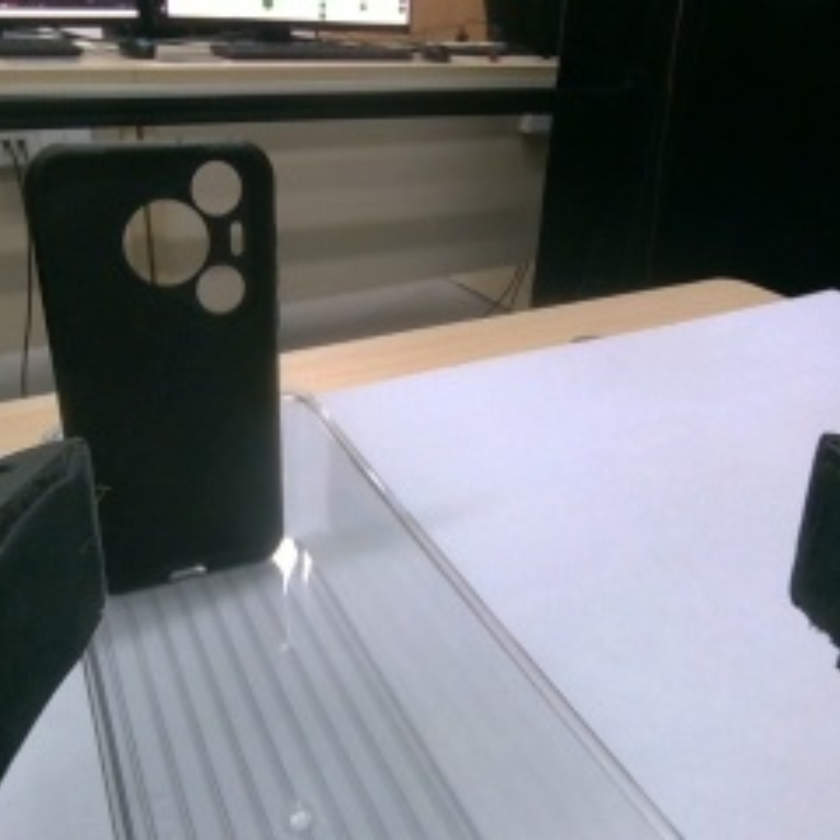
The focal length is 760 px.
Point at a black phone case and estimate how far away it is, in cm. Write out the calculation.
Location: (162, 344)
Edges: (146, 146), (173, 576)
Size in the image = √((173 − 146)² + (576 − 146)²) = 431 px
Real size ≈ 16.3 cm
Depth = focal length × real size ÷ size in the image = 760 × 16.3 ÷ 431 = 28.7 cm
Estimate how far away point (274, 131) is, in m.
1.521
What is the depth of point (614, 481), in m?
0.388
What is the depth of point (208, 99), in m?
1.053
